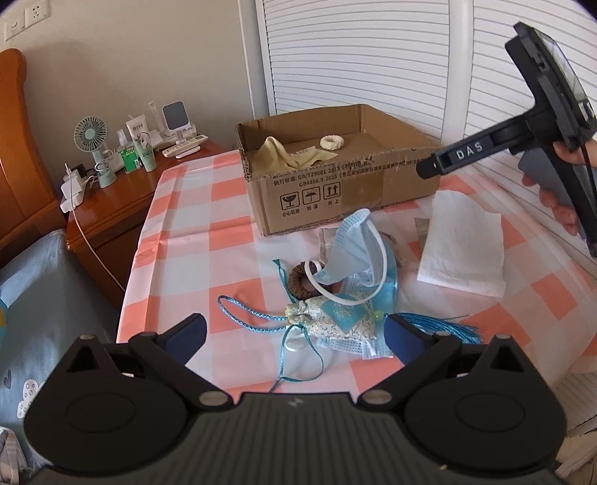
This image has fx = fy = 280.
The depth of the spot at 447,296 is 0.236 meters.
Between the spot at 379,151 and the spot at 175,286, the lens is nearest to the spot at 175,286.
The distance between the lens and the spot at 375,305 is 0.225 meters.
